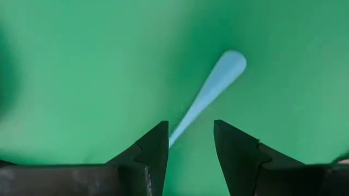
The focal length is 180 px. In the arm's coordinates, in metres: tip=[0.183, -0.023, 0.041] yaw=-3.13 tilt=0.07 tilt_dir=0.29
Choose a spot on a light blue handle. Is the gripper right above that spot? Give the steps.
Light blue handle: pixel (210, 93)
Spot straight below the gripper: (191, 101)
Gap right in the picture: about 0.016 m
Gap up in the picture: about 0.009 m
Picture right, in the arm's axes = (cos(yaw), sin(yaw)) = (cos(-3.13), sin(-3.13)) = (-1.000, -0.012)
Picture up, in the arm's axes = (-sin(yaw), cos(yaw)) = (0.012, -1.000)
Move = gap right * picture right + gap up * picture up = 0.016 * (-1.000, -0.012) + 0.009 * (0.012, -1.000) = (-0.016, -0.009) m
Target = tip + move = (0.183, -0.023) + (-0.016, -0.009) = (0.167, -0.032) m
Length of the move = sqrt((-0.016)^2 + (-0.009)^2) = 0.018 m
Lined up (within 0.02 m)? 0.018 < 0.02, so yes
